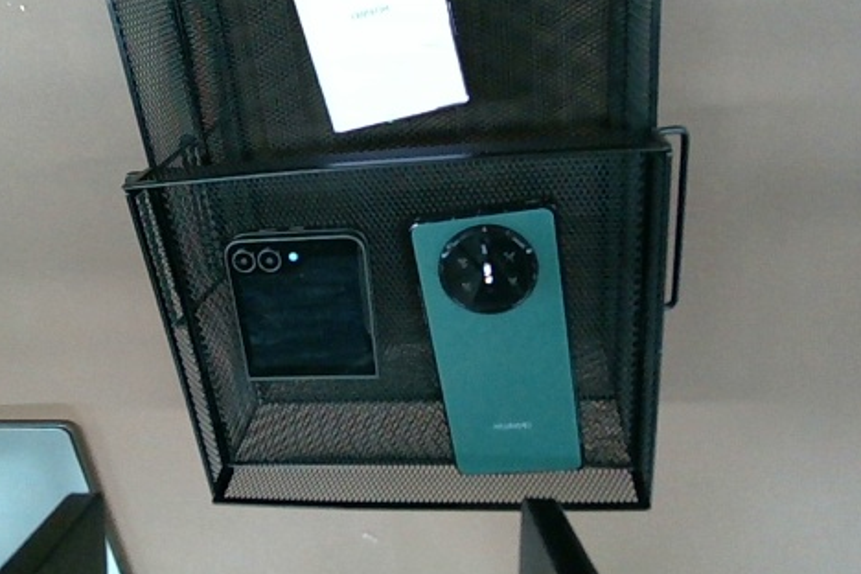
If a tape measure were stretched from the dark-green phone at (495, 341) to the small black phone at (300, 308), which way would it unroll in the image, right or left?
left
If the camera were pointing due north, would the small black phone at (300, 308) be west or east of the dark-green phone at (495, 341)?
west
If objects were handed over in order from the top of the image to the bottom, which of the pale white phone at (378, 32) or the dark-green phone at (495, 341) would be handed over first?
the pale white phone
